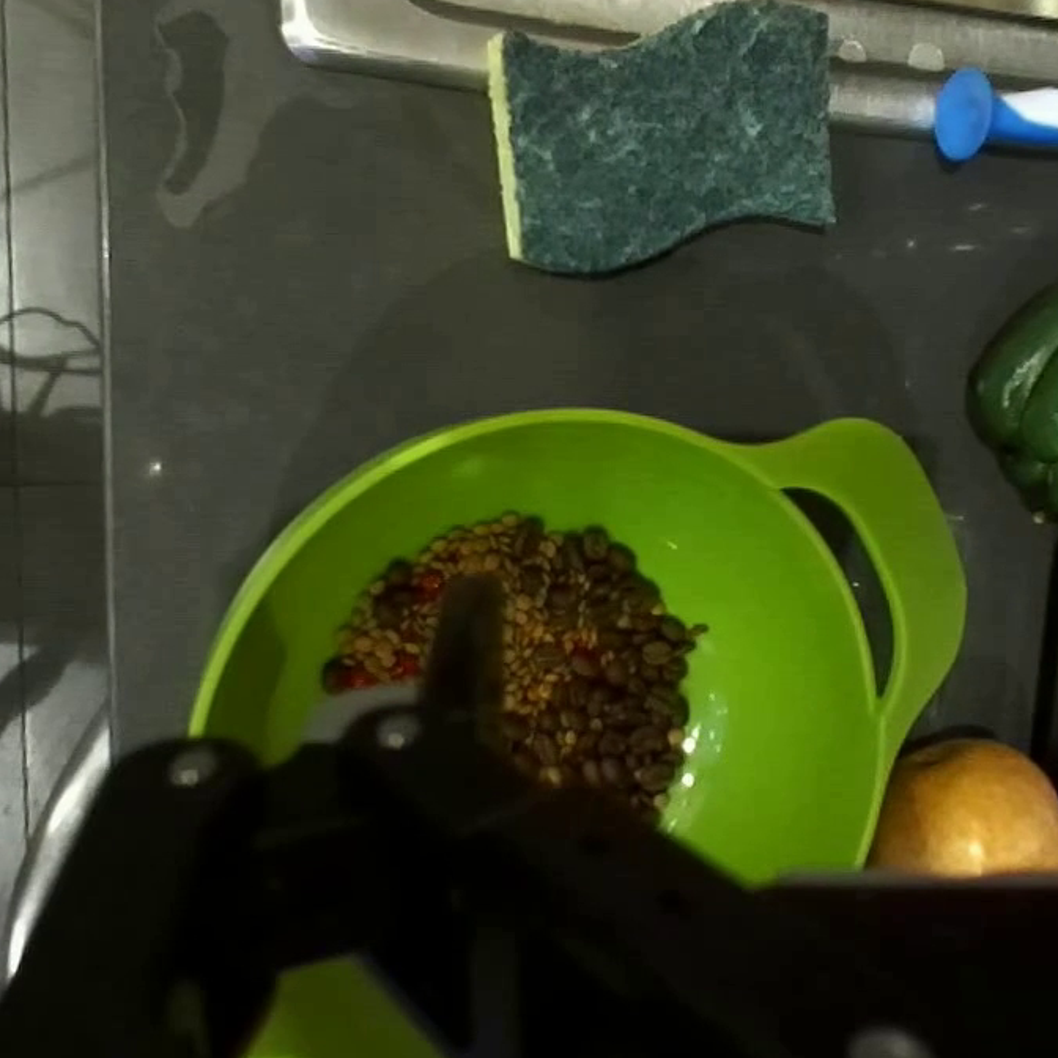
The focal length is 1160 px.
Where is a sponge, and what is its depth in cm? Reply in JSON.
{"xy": [662, 134], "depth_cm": 35.2}
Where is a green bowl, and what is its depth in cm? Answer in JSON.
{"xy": [795, 725], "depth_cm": 35.0}
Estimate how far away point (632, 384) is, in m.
0.380
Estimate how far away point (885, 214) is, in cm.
40.3
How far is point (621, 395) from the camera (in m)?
0.379
